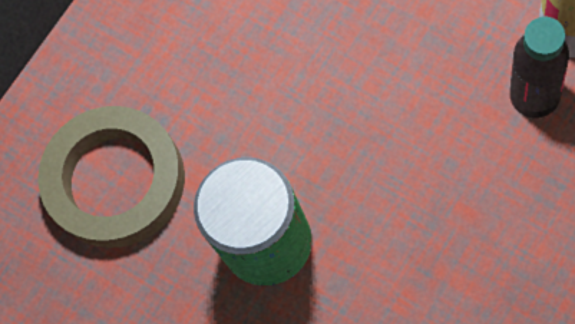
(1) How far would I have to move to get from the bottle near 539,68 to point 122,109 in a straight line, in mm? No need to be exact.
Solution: 346
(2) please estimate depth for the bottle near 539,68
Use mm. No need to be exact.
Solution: 860
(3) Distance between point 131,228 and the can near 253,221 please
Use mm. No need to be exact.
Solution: 145
